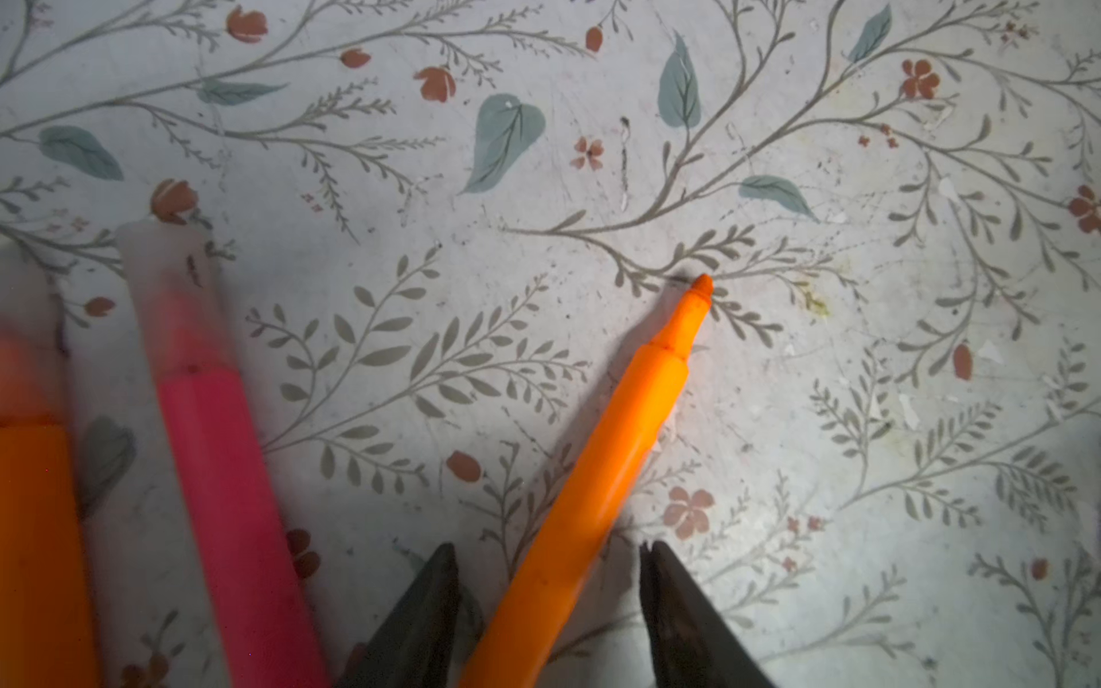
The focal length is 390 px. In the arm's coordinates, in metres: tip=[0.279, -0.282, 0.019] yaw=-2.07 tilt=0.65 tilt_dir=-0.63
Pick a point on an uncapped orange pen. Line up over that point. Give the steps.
Uncapped orange pen: pixel (601, 476)
Going straight down, the gripper lands at: (548, 567)
Error right in the image ~ 0.013 m
Error up in the image ~ 0.021 m
Image right, in the arm's axes = (cos(yaw), sin(yaw)) = (cos(-2.07), sin(-2.07)) = (-0.479, -0.878)
Image up, in the arm's axes = (-sin(yaw), cos(yaw)) = (0.878, -0.479)
Move = error right * image right + error up * image up = 0.013 * (-0.479, -0.878) + 0.021 * (0.878, -0.479) = (0.012, -0.021) m
New position = tip + move = (0.279, -0.282) + (0.012, -0.021) = (0.291, -0.303) m
Distance to move = sqrt(0.012**2 + (-0.021)**2) = 0.024 m
Already lined up (within 0.02 m)? 0.024 >= 0.02, so no
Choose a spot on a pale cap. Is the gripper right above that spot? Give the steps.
Pale cap: pixel (167, 285)
Going straight down, the gripper lands at: (548, 567)
Error right in the image ~ -0.090 m
Error up in the image ~ 0.063 m
Image right, in the arm's axes = (cos(yaw), sin(yaw)) = (cos(-2.07), sin(-2.07)) = (-0.479, -0.878)
Image up, in the arm's axes = (-sin(yaw), cos(yaw)) = (0.878, -0.479)
Move = error right * image right + error up * image up = -0.090 * (-0.479, -0.878) + 0.063 * (0.878, -0.479) = (0.098, 0.049) m
New position = tip + move = (0.279, -0.282) + (0.098, 0.049) = (0.377, -0.233) m
Distance to move = sqrt(0.098**2 + 0.049**2) = 0.110 m
Lined up (within 0.02 m)? 0.110 >= 0.02, so no
